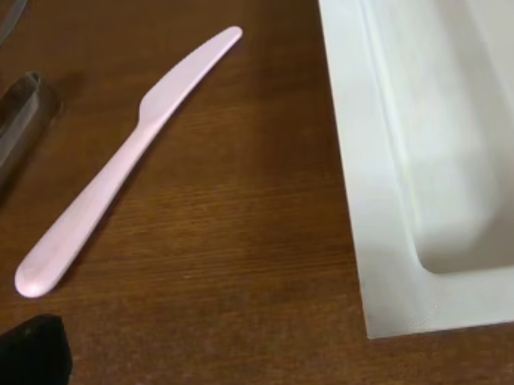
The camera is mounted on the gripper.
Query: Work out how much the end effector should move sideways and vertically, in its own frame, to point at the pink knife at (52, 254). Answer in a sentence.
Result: You'd move 11.2 cm left and 5.9 cm down.
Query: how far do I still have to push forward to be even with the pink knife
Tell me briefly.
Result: About 10.8 cm along the axis.
